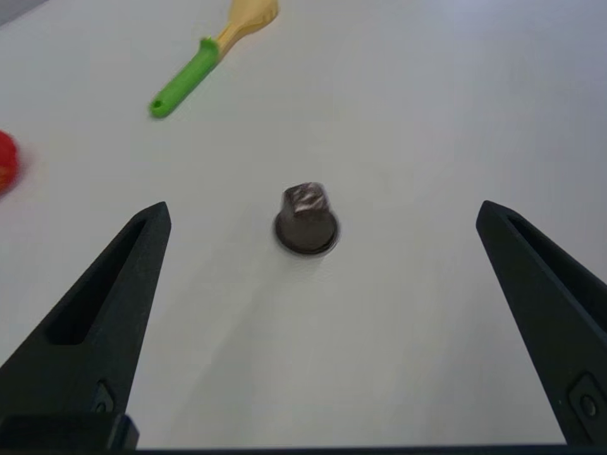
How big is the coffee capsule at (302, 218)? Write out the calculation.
True size ≈ 3.8 cm
Edge pixels: (292, 186), (315, 255)
Size in pixels = √((315 - 292)² + (255 - 186)²) = 73 px
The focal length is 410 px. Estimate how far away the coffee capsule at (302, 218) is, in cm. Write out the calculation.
Depth = focal length · true size / size in pixels = 410 · 3.8 / 73 = 21.3 cm
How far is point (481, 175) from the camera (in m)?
0.24
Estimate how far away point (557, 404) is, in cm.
8.4
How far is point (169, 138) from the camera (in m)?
0.27
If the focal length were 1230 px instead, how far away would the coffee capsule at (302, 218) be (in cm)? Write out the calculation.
Depth = focal length · true size / size in pixels = 1230 · 3.8 / 73 = 64.0 cm
